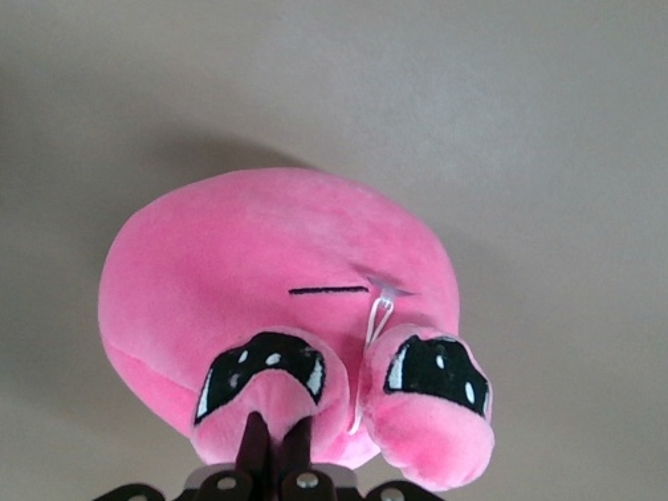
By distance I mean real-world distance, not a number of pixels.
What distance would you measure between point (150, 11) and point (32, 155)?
14.4 centimetres

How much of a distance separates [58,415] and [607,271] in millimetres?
493

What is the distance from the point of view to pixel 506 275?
431 millimetres

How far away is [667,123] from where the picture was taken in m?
0.40

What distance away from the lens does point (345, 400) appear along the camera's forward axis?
171 mm

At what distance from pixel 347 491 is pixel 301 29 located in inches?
13.14

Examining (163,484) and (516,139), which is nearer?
(516,139)

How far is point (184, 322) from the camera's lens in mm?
245

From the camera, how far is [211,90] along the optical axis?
380mm

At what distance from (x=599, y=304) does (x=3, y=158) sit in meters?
0.50

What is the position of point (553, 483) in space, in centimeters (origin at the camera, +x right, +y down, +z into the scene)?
(20.8, 22.1, 49.0)

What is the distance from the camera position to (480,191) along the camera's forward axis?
1.348ft

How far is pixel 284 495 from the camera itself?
11.2 centimetres

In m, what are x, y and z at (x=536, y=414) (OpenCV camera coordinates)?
(0.182, 0.148, 0.468)

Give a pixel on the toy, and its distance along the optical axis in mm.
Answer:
[284, 277], 245 mm

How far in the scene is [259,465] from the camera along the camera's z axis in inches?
5.00

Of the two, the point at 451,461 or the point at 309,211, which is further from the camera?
the point at 309,211

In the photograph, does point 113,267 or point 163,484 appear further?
point 163,484
